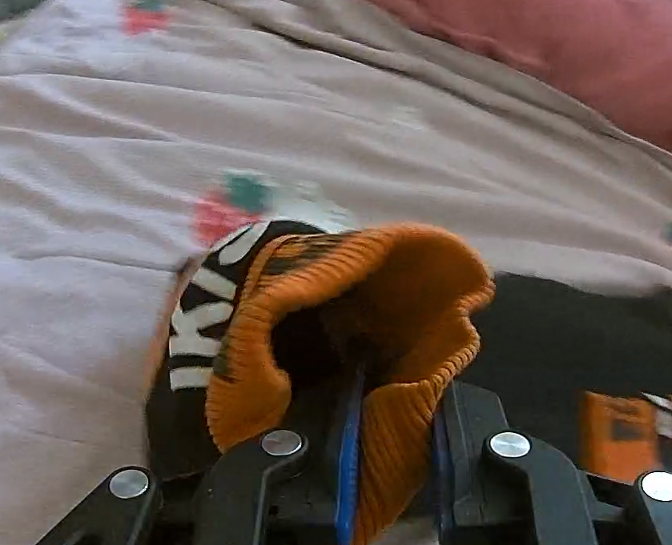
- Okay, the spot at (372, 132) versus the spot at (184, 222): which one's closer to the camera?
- The spot at (184, 222).
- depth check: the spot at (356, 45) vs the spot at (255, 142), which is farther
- The spot at (356, 45).
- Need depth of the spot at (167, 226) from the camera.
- About 27.1 cm.
